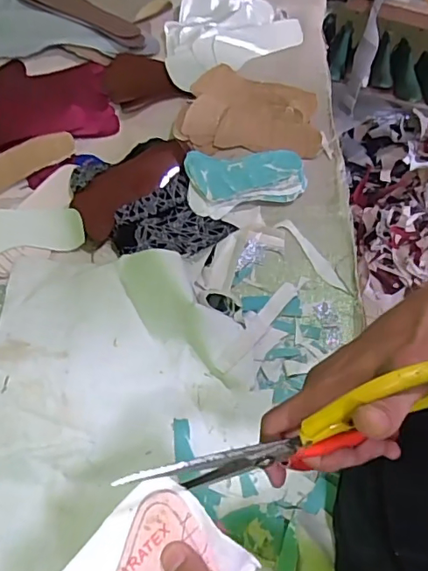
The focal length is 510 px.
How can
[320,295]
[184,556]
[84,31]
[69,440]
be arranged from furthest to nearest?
[84,31] → [320,295] → [69,440] → [184,556]

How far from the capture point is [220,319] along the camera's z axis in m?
0.68

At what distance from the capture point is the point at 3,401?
645mm

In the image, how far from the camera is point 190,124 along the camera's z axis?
82.4cm

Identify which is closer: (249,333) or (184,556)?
(184,556)

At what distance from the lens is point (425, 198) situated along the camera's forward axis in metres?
1.66

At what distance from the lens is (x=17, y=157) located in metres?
0.80

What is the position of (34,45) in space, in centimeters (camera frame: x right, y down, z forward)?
(-28.6, -39.2, 89.7)

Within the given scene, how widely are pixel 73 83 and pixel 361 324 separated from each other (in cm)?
59.5

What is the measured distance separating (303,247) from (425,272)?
967 millimetres

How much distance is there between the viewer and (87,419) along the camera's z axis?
2.089 feet

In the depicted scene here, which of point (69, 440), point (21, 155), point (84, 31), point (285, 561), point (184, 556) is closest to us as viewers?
point (184, 556)

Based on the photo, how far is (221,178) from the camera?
2.508 feet

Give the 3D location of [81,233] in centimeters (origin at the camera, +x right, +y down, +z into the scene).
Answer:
(-17.6, -7.0, 73.8)

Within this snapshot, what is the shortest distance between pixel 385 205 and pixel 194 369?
1.19 metres

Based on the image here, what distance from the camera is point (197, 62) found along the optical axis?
0.88m

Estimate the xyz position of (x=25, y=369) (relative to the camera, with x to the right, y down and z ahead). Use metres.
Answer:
(-0.224, 0.104, 0.656)

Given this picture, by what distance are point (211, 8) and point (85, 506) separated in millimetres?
802

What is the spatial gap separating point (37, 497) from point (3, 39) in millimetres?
716

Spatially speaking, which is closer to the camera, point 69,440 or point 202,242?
point 69,440

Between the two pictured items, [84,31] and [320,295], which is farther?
[84,31]

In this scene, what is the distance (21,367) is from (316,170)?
0.51m

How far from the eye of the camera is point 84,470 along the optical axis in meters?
0.62
